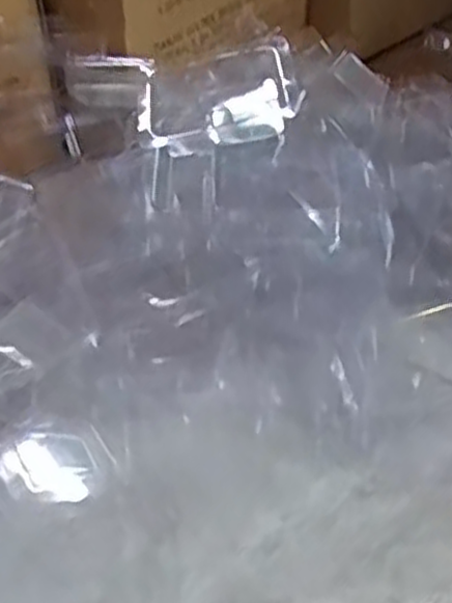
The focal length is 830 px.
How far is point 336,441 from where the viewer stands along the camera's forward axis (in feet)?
1.47

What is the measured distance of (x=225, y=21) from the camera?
68.2 cm

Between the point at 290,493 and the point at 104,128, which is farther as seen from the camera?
the point at 104,128

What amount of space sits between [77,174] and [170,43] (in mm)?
164

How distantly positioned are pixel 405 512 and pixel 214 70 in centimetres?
27.7

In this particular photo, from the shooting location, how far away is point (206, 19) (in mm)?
664

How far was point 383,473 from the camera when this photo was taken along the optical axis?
1.413 ft

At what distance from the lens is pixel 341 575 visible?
0.39 metres

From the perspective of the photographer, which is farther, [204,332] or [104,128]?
[104,128]

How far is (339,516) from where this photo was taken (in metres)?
0.41

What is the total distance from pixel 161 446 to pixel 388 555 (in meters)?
0.13

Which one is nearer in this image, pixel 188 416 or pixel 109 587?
pixel 109 587

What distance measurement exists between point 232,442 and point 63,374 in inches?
4.00

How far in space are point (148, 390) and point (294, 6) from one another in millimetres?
453

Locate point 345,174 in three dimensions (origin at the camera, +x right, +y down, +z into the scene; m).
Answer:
(0.074, -0.077, 0.499)

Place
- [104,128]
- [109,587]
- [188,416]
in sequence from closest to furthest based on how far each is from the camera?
[109,587]
[188,416]
[104,128]

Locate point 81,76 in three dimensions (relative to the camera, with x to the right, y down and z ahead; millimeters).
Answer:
(-96, -150, 551)

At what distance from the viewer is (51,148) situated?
1.995 feet

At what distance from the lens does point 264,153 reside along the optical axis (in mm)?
484

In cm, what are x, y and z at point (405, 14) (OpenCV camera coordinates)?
(19.2, -30.7, 85.6)

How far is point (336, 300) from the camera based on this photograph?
0.49 metres

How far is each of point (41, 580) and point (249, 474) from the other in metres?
0.11

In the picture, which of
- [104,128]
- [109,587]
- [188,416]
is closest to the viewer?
[109,587]
